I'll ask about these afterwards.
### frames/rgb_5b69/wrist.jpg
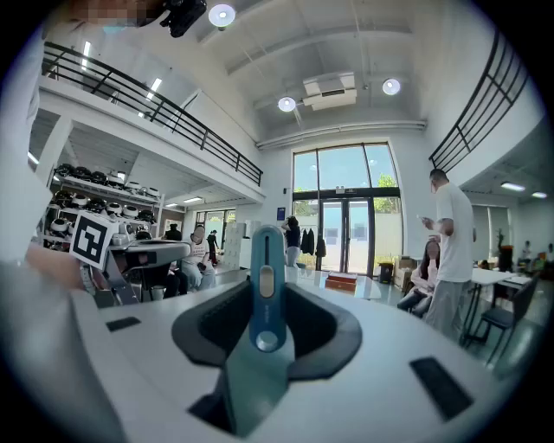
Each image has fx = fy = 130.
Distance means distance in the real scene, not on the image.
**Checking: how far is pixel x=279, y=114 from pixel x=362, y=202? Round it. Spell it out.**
four hundred twenty-nine centimetres

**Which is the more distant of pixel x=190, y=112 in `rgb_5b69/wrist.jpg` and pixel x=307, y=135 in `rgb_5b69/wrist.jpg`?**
pixel x=307, y=135 in `rgb_5b69/wrist.jpg`

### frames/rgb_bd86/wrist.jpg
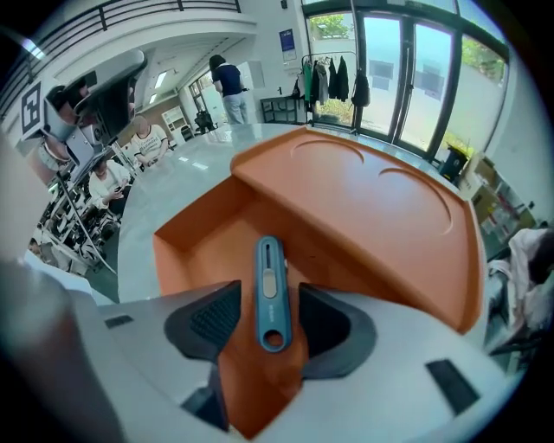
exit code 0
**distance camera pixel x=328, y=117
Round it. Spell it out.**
two hundred twenty-two centimetres

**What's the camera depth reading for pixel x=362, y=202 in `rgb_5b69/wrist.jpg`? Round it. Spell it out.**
three hundred forty-eight centimetres

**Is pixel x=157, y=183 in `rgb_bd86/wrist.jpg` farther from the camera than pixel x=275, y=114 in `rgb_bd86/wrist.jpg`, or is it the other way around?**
pixel x=275, y=114 in `rgb_bd86/wrist.jpg`

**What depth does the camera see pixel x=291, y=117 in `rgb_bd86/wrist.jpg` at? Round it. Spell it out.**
two hundred thirty-nine centimetres

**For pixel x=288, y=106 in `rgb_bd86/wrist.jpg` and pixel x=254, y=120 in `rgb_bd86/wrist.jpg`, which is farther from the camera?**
pixel x=254, y=120 in `rgb_bd86/wrist.jpg`

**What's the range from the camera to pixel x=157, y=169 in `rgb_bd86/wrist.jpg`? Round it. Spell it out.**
forty-four centimetres

